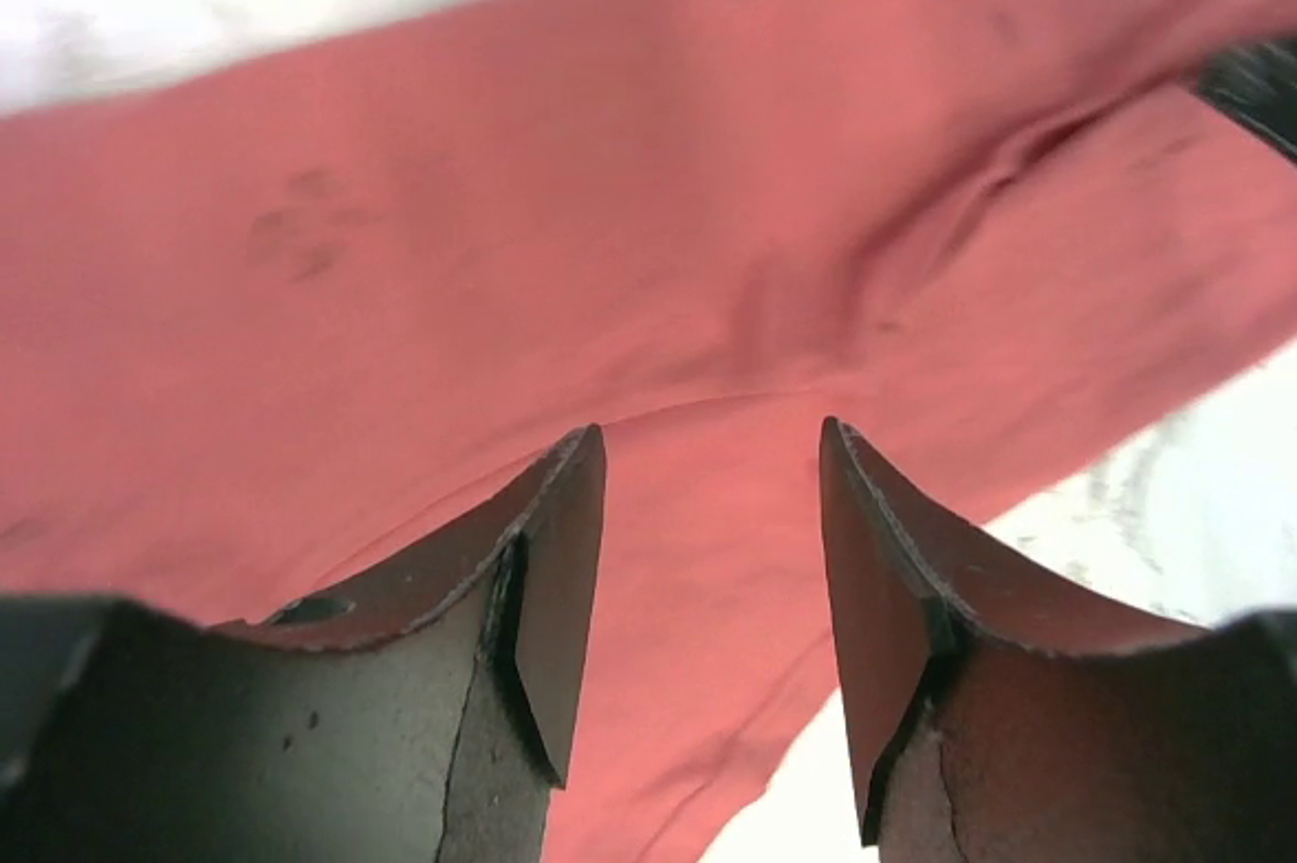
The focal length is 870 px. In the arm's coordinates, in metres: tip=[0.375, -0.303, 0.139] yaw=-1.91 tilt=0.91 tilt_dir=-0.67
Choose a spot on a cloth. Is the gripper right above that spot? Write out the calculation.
Cloth: pixel (877, 164)
Where the gripper would land: (554, 384)
Error right in the picture ≈ 0.114 m
Error up in the picture ≈ 0.073 m
Picture right, in the arm's axes = (cos(yaw), sin(yaw)) = (cos(-1.91), sin(-1.91)) = (-0.333, -0.943)
Picture up, in the arm's axes = (-sin(yaw), cos(yaw)) = (0.943, -0.333)
Move = error right · picture right + error up · picture up = 0.114 · (-0.333, -0.943) + 0.073 · (0.943, -0.333) = (0.031, -0.132) m
New position = tip + move = (0.375, -0.303) + (0.031, -0.132) = (0.406, -0.435) m
Distance to move = √(0.031² + (-0.132)²) = 0.136 m
Lined up (within 0.02 m)? 0.136 ≥ 0.02, so no
